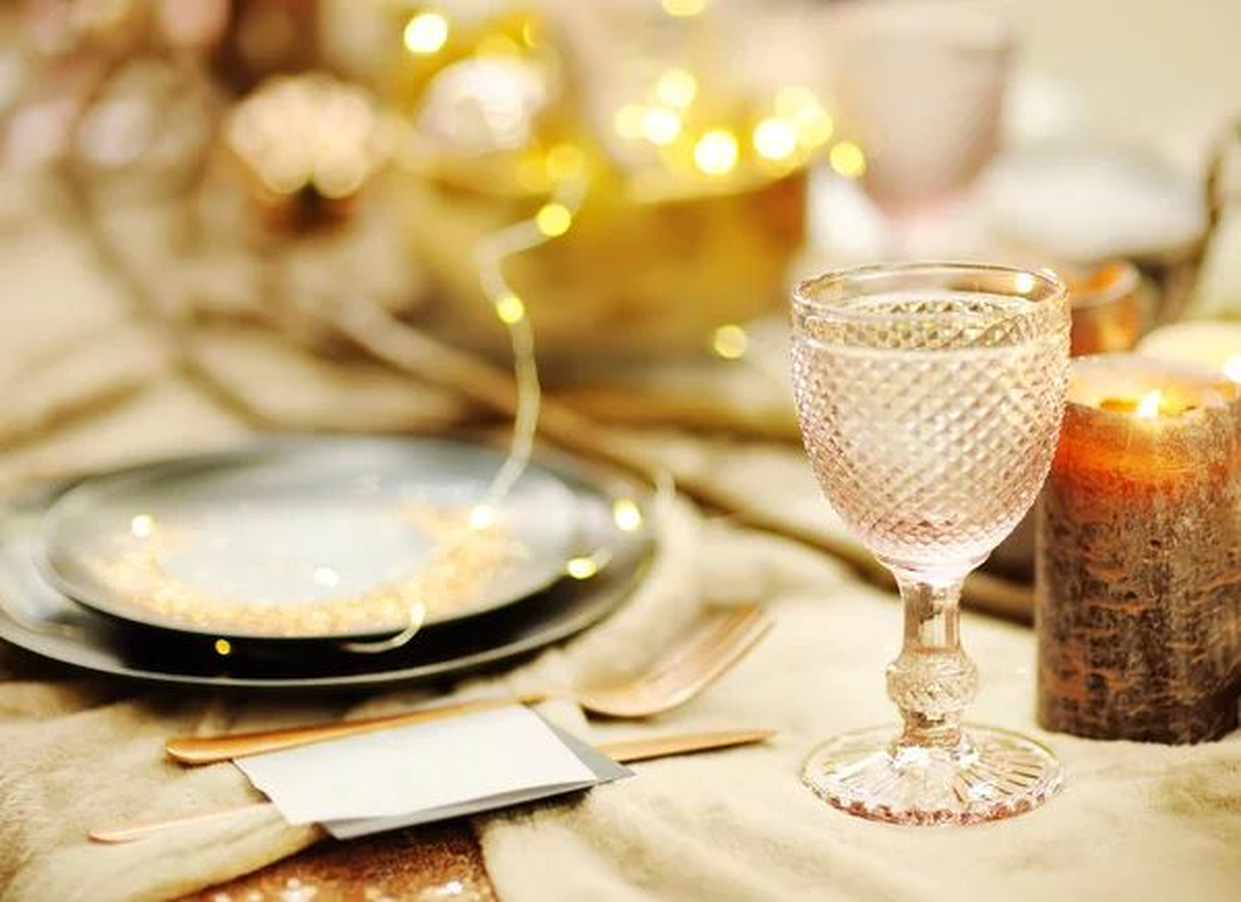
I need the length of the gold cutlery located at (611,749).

Roughly 20.0 cm.

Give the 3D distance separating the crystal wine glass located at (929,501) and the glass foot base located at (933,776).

Roughly 8.3 cm.

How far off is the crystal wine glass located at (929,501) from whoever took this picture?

Roughly 65.9 cm.

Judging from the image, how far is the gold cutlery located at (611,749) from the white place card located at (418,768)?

Roughly 6.0 cm.

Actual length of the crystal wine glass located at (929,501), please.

Roughly 15.3 cm.

